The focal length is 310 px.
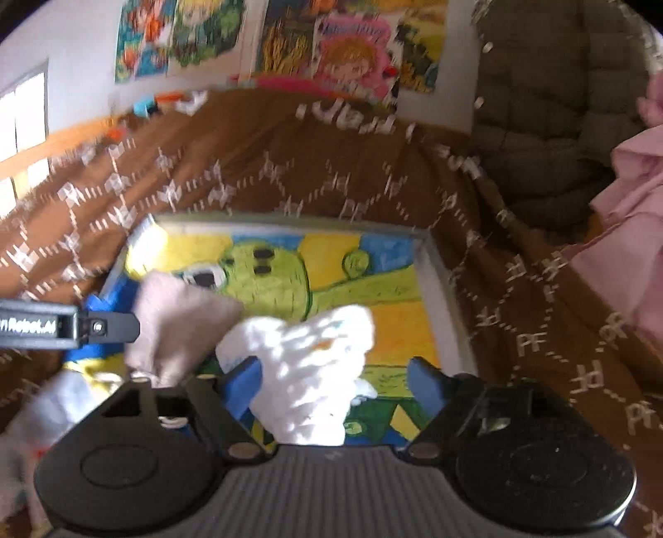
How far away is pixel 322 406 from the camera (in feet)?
0.610

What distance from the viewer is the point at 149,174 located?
363 mm

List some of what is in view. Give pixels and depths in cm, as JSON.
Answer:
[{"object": "pouch", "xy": [178, 327], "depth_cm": 25.8}, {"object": "box", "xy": [435, 282], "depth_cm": 33.6}]

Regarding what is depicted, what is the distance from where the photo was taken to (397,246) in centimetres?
37.9

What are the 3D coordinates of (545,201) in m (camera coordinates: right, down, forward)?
(0.371, -0.152, 0.434)

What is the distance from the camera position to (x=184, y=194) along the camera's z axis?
37.1 centimetres

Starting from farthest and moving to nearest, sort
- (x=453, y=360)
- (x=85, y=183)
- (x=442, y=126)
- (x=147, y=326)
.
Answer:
(x=442, y=126)
(x=85, y=183)
(x=453, y=360)
(x=147, y=326)

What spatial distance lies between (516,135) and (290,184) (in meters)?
0.440

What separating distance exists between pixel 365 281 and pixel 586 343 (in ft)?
0.832

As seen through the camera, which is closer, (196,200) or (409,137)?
(196,200)

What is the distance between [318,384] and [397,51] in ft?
2.971

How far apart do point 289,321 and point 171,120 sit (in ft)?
1.357

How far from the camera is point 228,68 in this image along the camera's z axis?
28.52 inches

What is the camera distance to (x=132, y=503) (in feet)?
0.110

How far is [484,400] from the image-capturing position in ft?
0.243

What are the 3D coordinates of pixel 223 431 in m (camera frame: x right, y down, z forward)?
(-0.026, 0.033, 0.062)

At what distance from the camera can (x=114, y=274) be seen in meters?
0.267

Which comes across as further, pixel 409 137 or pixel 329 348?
pixel 409 137
